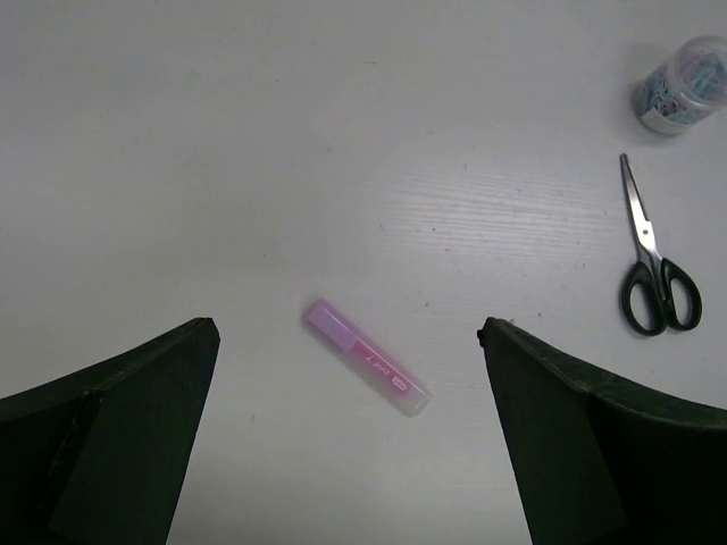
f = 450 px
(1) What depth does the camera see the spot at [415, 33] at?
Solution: The spot at [415, 33] sits about 0.389 m away.
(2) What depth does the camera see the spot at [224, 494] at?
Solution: The spot at [224, 494] sits about 0.335 m away.
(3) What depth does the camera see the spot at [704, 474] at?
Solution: The spot at [704, 474] sits about 0.054 m away.
